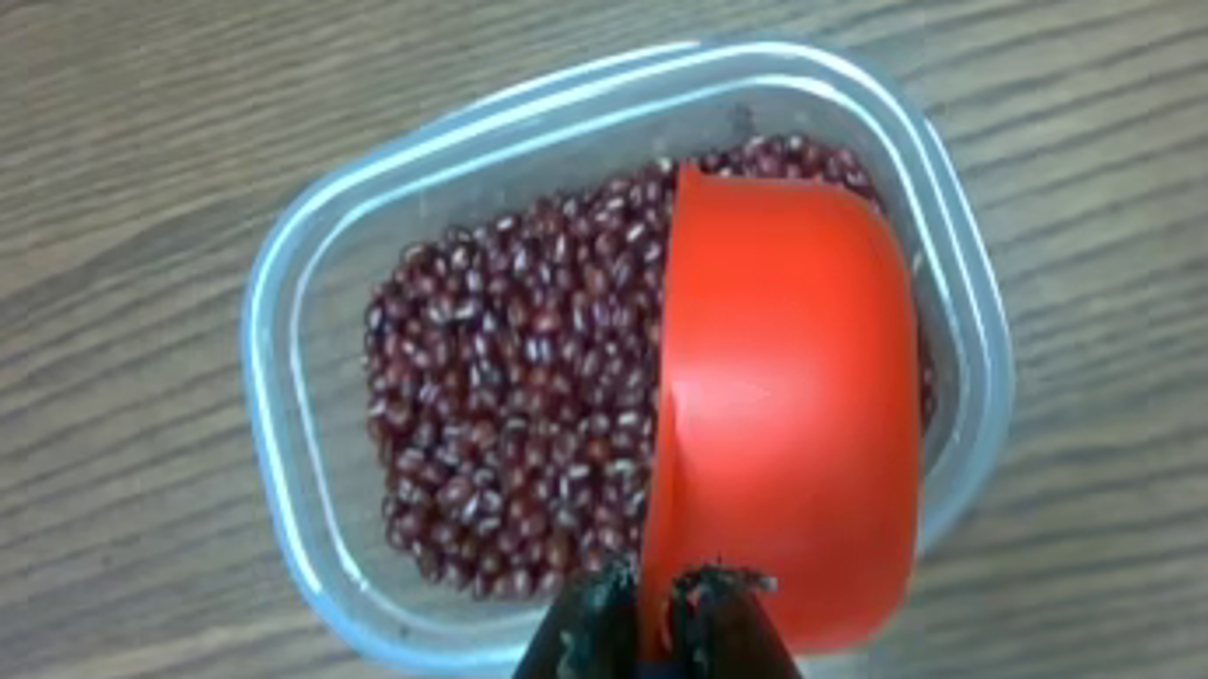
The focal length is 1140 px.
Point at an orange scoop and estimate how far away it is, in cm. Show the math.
Position in the image: (789, 320)
Edge pixels: (658, 402), (920, 424)
Apparent span = √((920 − 658)² + (424 − 402)²) = 263 px
True span ≈ 3.0 cm
Depth = focal length × true span ÷ apparent span = 1140 × 3.0 ÷ 263 = 13.0 cm
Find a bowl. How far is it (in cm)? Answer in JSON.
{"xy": [667, 103], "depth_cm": 25.6}
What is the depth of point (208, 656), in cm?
31.7
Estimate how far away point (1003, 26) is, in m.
0.312
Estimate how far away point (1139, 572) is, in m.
0.284
